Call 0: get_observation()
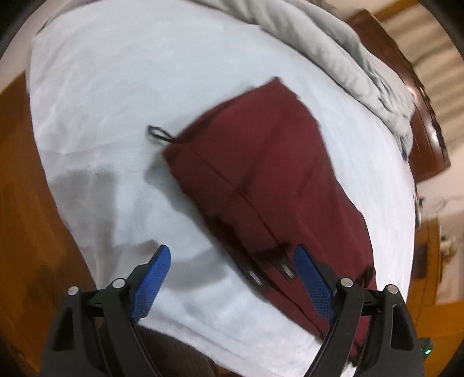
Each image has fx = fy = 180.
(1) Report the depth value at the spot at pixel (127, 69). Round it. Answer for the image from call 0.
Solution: The camera sees the spot at pixel (127, 69) at a depth of 14 centimeters.
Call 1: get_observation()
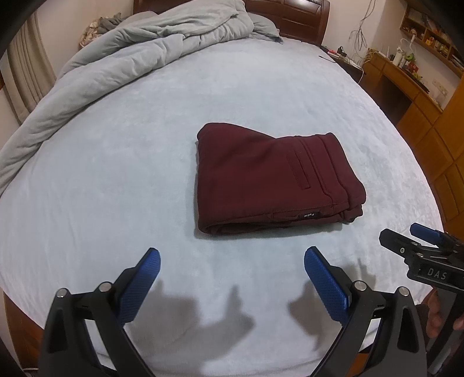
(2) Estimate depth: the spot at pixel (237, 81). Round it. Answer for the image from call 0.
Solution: Along the camera's viewing axis, the spot at pixel (237, 81) is 20 centimeters out.
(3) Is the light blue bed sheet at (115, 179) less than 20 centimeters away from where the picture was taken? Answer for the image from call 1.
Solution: no
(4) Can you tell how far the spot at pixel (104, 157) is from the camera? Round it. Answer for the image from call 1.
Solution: The spot at pixel (104, 157) sits 32 centimeters from the camera.
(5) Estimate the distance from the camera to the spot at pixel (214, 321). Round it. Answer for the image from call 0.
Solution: The camera's distance to the spot at pixel (214, 321) comes out to 12 centimeters.
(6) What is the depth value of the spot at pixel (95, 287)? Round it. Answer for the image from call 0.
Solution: From the lens, the spot at pixel (95, 287) is about 9 centimeters away.
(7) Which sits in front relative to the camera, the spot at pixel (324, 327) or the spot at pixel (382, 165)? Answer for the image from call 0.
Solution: Between the spot at pixel (382, 165) and the spot at pixel (324, 327), the nearer to the camera turns out to be the spot at pixel (324, 327).
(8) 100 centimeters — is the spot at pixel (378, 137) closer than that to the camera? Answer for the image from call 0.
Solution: yes
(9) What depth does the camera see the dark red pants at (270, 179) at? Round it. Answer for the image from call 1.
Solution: The estimated depth of the dark red pants at (270, 179) from the camera is 27 centimeters.
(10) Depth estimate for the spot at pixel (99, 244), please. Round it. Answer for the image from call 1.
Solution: The range from the camera to the spot at pixel (99, 244) is 23 centimeters.
